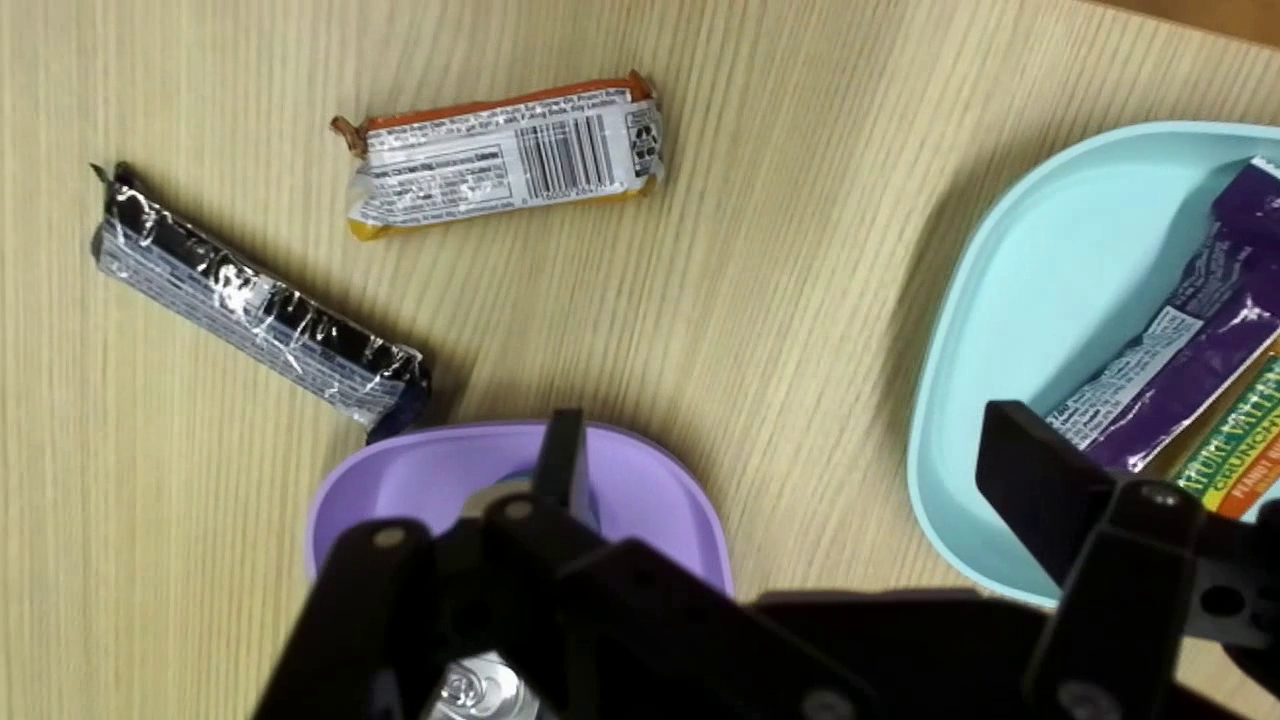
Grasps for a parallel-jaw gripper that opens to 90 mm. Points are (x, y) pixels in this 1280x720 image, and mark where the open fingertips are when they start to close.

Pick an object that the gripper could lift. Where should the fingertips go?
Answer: [[477, 71], [509, 236]]

